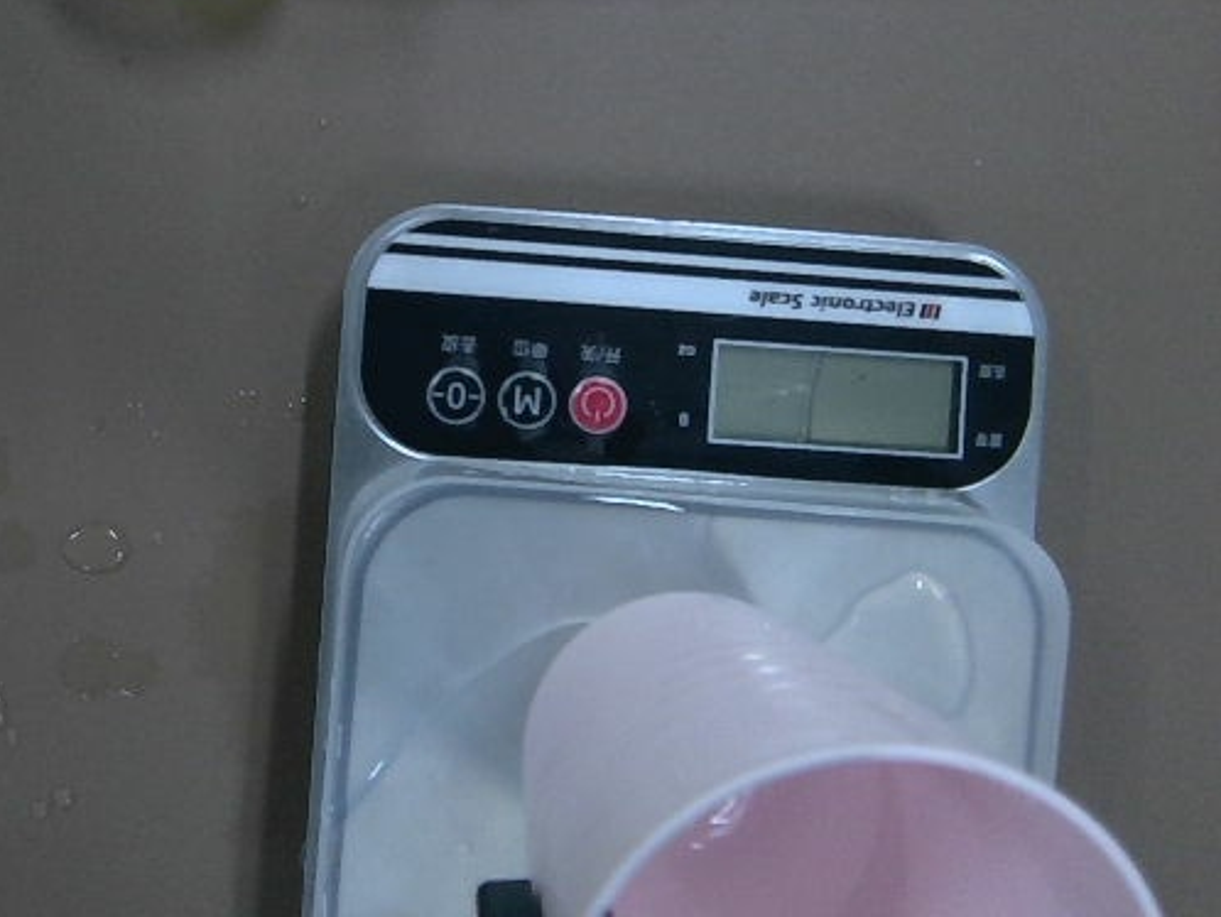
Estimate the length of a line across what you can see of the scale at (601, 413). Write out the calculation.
Actual span ≈ 14.5 cm
Opposite edges: (329, 557), (1065, 606)
Span in pixels = √((1065 − 329)² + (606 − 557)²) = 738 px
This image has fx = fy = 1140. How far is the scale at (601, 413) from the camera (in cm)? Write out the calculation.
Distance from the camera = focal length × actual span ÷ span in pixels = 1140 × 14.5 ÷ 738 = 22.4 cm
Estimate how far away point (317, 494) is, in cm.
25.0
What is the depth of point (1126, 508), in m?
0.26
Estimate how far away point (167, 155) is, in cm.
24.6
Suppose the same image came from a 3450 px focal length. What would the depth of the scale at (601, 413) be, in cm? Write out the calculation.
Distance from the camera = focal length × actual span ÷ span in pixels = 3450 × 14.5 ÷ 738 = 67.8 cm
